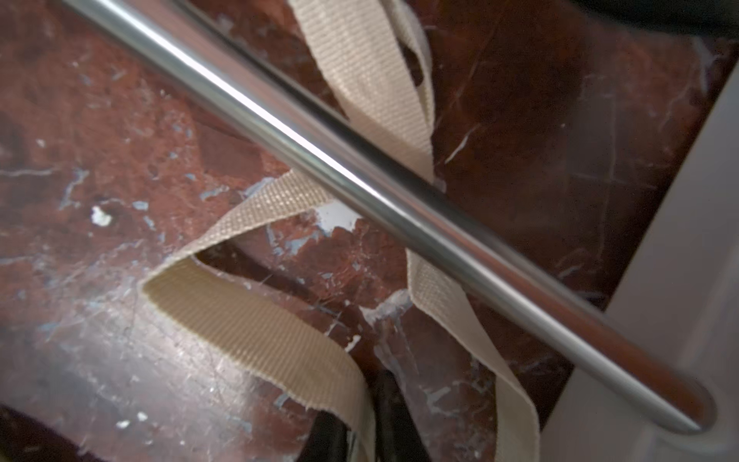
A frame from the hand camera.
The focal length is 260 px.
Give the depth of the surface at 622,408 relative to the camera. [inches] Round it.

It's about 3 in away.

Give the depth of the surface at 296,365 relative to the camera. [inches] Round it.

It's about 3 in away.

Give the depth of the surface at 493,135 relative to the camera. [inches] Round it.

It's about 4 in away.

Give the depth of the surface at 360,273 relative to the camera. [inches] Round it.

It's about 4 in away.

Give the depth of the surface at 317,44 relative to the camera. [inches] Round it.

It's about 3 in away.

